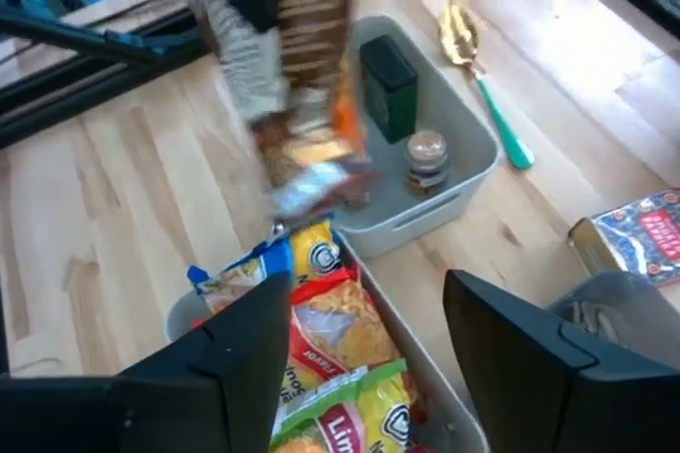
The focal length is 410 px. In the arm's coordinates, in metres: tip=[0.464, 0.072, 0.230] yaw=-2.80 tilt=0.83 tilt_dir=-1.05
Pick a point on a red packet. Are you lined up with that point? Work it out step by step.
Red packet: at (660, 233)
Where the gripper would land if lowered vertically: (401, 358)
Gap right in the image: about 0.192 m
Gap up in the image: about 0.094 m
Image right, in the arm's axes = (cos(yaw), sin(yaw)) = (cos(-2.80), sin(-2.80)) = (-0.942, -0.335)
Image up, in the arm's axes = (-sin(yaw), cos(yaw)) = (0.335, -0.942)
Move = gap right * image right + gap up * image up = 0.192 * (-0.942, -0.335) + 0.094 * (0.335, -0.942) = (-0.149, -0.153) m
New position = tip + move = (0.464, 0.072) + (-0.149, -0.153) = (0.315, -0.081) m
Length of the move = sqrt((-0.149)^2 + (-0.153)^2) = 0.214 m
Lined up (within 0.02 m)? 0.214 >= 0.02, so no
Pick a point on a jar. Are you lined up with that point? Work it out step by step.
Jar: at (423, 159)
Where the gripper would land if lowered vertically: (401, 358)
Gap right in the image: about 0.026 m
Gap up in the image: about 0.159 m
Image right, in the arm's axes = (cos(yaw), sin(yaw)) = (cos(-2.80), sin(-2.80)) = (-0.942, -0.335)
Image up, in the arm's axes = (-sin(yaw), cos(yaw)) = (0.335, -0.942)
Move = gap right * image right + gap up * image up = 0.026 * (-0.942, -0.335) + 0.159 * (0.335, -0.942) = (0.029, -0.158) m
New position = tip + move = (0.464, 0.072) + (0.029, -0.158) = (0.493, -0.086) m
Length of the move = sqrt(0.029^2 + (-0.158)^2) = 0.161 m
Lined up (within 0.02 m)? 0.161 >= 0.02, so no
